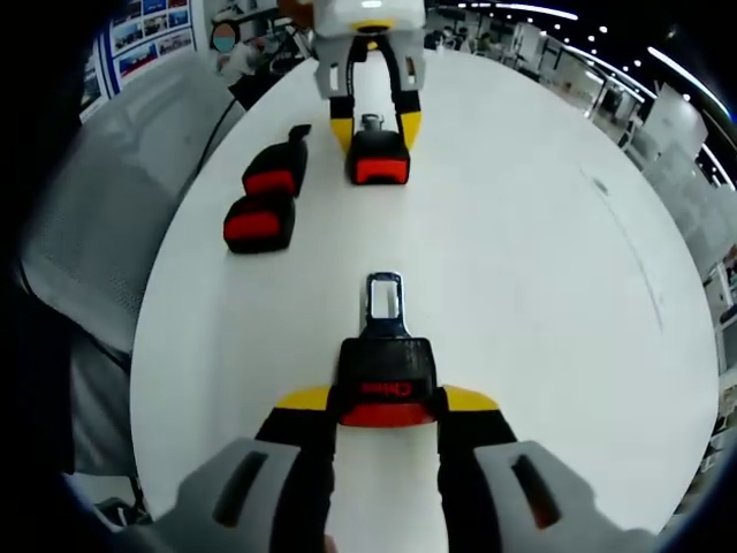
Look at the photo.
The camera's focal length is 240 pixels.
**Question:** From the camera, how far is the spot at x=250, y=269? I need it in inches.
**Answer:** 6.5 inches.

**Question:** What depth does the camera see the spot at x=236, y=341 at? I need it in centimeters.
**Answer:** 13.8 centimeters.

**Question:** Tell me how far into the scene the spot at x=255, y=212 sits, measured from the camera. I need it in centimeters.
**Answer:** 15.1 centimeters.

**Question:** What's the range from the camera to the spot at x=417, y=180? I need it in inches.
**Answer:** 8.3 inches.

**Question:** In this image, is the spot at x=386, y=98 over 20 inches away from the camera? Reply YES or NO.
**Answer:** NO.

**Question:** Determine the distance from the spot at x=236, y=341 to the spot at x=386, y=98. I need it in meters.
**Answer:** 0.410 meters.

